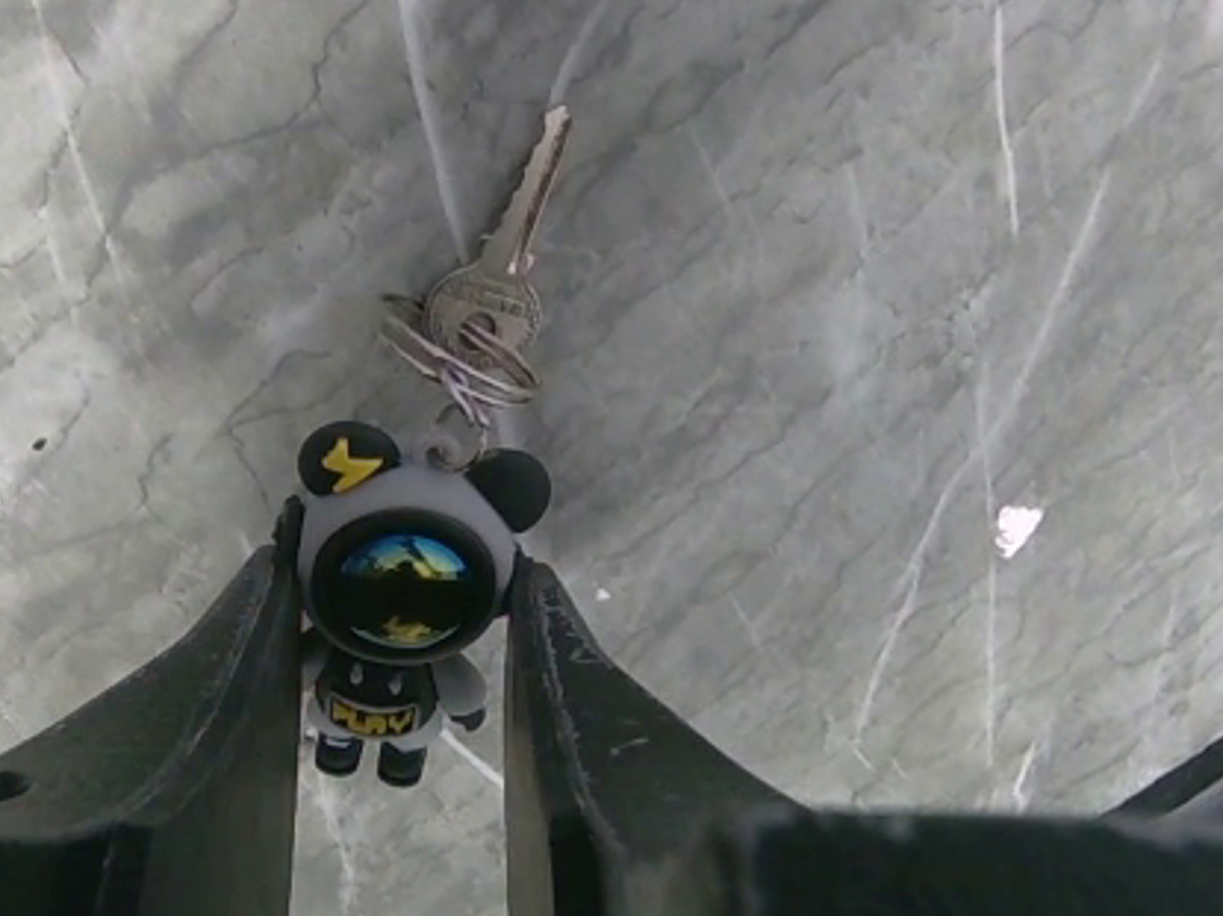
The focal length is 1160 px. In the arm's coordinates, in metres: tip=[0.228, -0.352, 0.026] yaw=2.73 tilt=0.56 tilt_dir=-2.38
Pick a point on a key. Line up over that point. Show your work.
Key: at (490, 298)
Spot straight below the gripper: (419, 583)
Offset right in the picture: about 0.012 m
Offset up in the picture: about 0.035 m
Picture right, in the arm's axes = (cos(yaw), sin(yaw)) = (cos(2.73), sin(2.73)) = (-0.916, 0.400)
Picture up, in the arm's axes = (-sin(yaw), cos(yaw)) = (-0.400, -0.916)
Move = offset right * picture right + offset up * picture up = 0.012 * (-0.916, 0.400) + 0.035 * (-0.400, -0.916) = (-0.025, -0.027) m
New position = tip + move = (0.228, -0.352) + (-0.025, -0.027) = (0.203, -0.379) m
Length of the move = sqrt((-0.025)^2 + (-0.027)^2) = 0.037 m
Lined up to begin with (within 0.02 m)? 0.037 >= 0.02, so no
